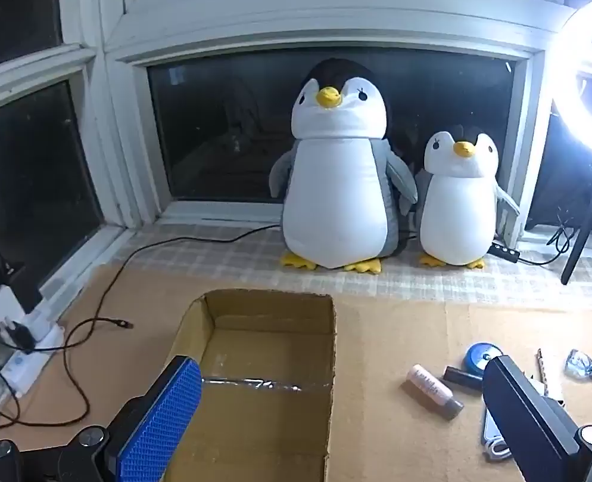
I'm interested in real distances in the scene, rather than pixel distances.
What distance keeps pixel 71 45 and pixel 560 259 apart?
0.936 m

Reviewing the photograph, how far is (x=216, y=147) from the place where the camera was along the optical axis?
66.9 centimetres

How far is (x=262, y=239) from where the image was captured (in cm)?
64.3

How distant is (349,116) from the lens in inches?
17.74

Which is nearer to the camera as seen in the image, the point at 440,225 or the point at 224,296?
the point at 224,296

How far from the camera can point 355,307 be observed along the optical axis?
1.570ft

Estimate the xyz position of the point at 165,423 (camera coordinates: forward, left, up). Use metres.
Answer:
(0.088, 0.037, -0.049)

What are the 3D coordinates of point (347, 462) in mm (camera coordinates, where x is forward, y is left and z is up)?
(300, -44, -209)

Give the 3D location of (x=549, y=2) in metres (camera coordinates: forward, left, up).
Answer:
(0.326, -0.327, 0.332)

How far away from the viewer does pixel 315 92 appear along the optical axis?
45.6 cm

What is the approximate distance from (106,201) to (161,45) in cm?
32.5

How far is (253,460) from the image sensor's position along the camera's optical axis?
1.003 feet

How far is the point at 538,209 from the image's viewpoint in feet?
1.771

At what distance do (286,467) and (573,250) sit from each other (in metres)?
0.513

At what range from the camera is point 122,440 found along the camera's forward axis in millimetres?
71

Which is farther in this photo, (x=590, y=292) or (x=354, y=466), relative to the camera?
(x=590, y=292)

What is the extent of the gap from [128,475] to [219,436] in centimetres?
30.3

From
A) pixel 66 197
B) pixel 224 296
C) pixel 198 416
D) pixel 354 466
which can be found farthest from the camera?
pixel 66 197

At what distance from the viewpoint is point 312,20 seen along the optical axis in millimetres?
442

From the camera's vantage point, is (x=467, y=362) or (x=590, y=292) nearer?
(x=467, y=362)

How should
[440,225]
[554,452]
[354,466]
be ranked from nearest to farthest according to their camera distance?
[554,452] → [354,466] → [440,225]

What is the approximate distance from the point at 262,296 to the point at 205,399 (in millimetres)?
138

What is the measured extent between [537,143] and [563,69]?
0.152m
